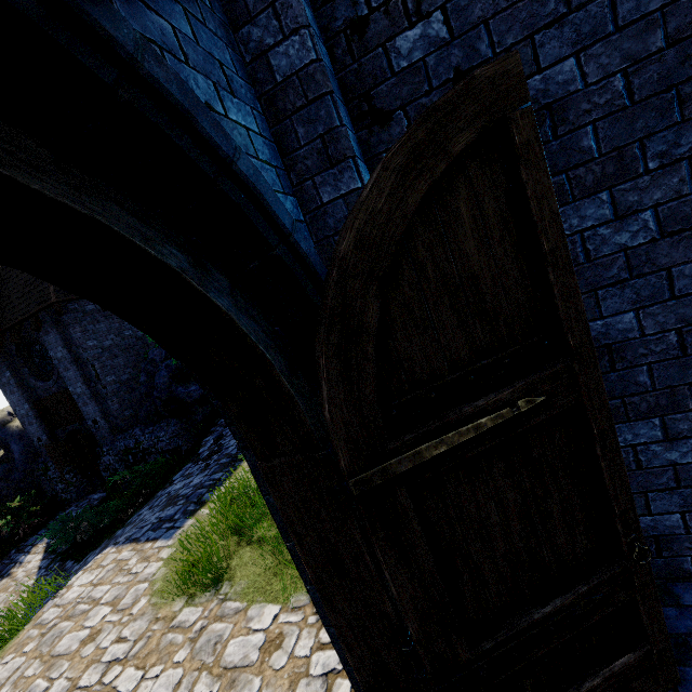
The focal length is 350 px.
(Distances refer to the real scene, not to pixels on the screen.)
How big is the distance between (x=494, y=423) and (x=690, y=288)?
5.19 ft

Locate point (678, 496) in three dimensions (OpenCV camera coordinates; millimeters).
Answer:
(2288, 1038, 2381)

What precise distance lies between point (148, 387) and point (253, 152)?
13117 millimetres

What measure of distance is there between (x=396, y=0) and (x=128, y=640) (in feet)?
21.4

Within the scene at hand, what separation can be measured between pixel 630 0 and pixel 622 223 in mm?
1098

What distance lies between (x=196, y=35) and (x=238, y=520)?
215 inches

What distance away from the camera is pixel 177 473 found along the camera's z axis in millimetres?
9773

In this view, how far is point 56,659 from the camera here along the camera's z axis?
4172mm

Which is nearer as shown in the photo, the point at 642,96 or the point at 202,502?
the point at 642,96

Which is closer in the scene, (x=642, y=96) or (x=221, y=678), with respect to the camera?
(x=642, y=96)

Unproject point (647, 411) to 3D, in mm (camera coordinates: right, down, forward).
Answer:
(1992, 433, 2289)

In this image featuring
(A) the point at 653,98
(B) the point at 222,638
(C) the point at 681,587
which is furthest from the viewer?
(B) the point at 222,638

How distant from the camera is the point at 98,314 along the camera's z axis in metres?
13.8

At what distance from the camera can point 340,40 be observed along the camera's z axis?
2193 millimetres

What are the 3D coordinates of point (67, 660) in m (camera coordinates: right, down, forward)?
(-3.29, 3.71, 4.09)

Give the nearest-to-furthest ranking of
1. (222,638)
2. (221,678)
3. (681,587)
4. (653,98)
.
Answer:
(653,98) → (681,587) → (221,678) → (222,638)

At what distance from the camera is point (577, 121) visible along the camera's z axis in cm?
197

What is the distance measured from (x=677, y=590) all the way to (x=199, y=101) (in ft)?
13.3

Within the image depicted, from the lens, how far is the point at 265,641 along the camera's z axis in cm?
336

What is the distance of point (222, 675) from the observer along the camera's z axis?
3.20m

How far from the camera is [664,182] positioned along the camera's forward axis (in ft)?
6.37

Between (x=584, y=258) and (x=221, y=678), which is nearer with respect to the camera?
(x=584, y=258)

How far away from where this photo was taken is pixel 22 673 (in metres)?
4.18
